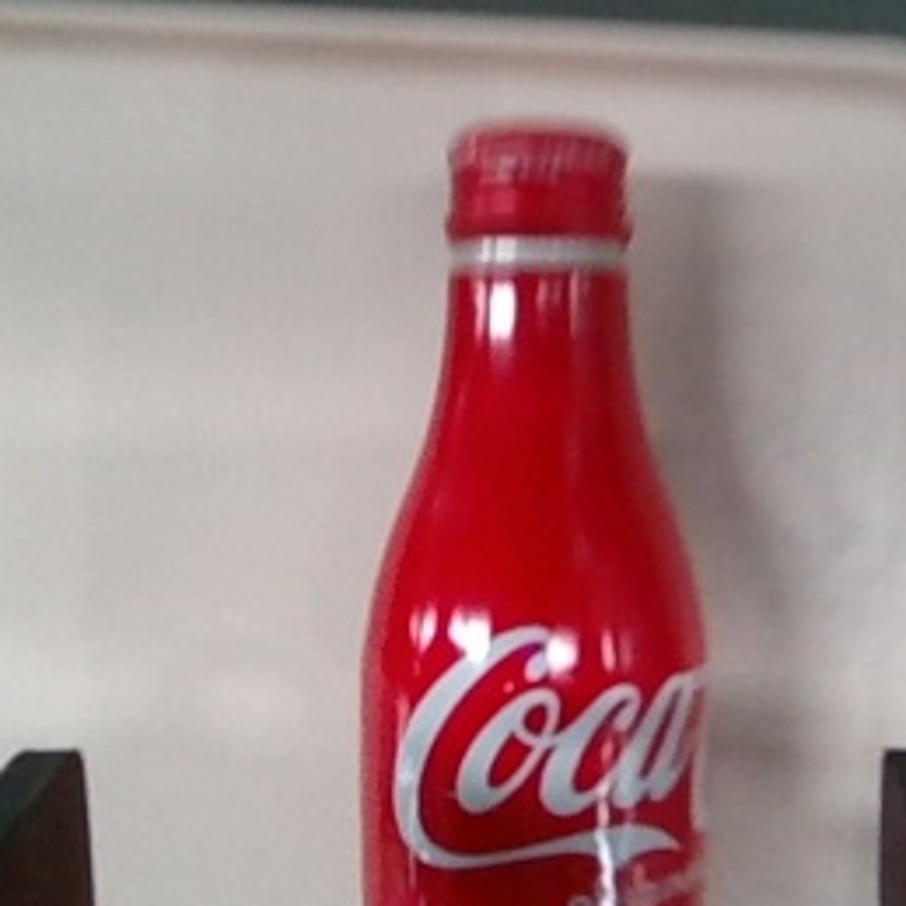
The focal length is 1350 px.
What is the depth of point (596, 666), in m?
0.188
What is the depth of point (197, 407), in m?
0.253
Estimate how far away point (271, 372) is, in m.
0.251
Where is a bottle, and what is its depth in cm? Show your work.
Position in the image: (540, 662)
Endpoints: (369, 638), (701, 638)
Size in the image = 701 - 369 = 332 px
True size ~ 4.9 cm
Distance from the camera = focal length * true size / size in the image = 1350 * 4.9 / 332 = 19.9 cm
